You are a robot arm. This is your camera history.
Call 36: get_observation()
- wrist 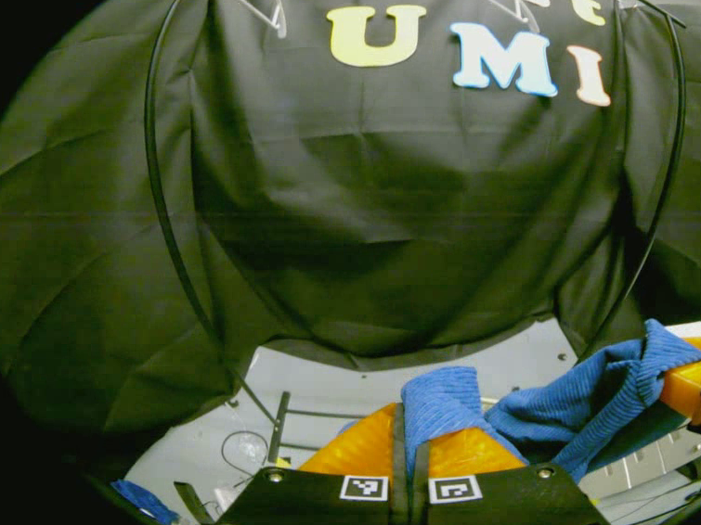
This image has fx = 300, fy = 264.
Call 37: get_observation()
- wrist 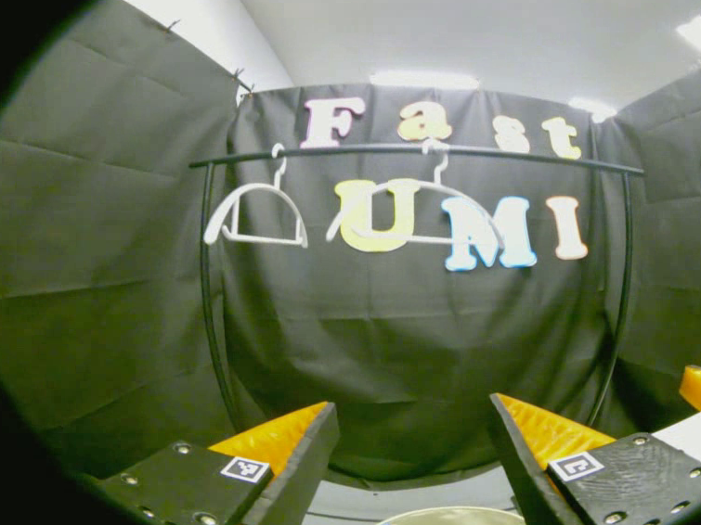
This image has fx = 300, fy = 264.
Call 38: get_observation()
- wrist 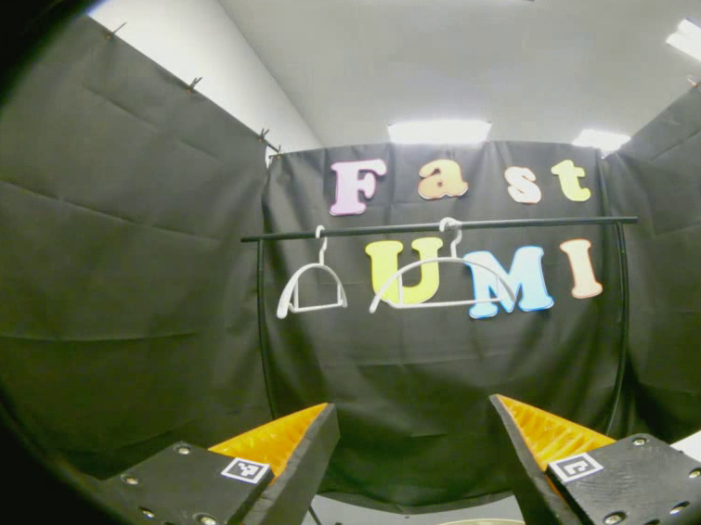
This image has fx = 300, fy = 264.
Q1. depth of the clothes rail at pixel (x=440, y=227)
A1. Depth: 593 millimeters.

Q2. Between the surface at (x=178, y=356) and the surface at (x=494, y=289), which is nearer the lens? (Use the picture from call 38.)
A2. Going with the surface at (x=178, y=356).

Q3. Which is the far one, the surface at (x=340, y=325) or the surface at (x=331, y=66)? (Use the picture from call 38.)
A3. Farther: the surface at (x=331, y=66)

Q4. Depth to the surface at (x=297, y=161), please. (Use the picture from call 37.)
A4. Somewhere near 1177 millimeters.

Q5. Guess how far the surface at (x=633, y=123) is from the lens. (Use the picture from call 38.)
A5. It's about 1601 millimeters away.

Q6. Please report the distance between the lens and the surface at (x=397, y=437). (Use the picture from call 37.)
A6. Approximately 963 millimeters.

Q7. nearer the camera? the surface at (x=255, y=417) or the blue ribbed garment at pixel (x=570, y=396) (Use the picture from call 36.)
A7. The blue ribbed garment at pixel (x=570, y=396) is nearer.

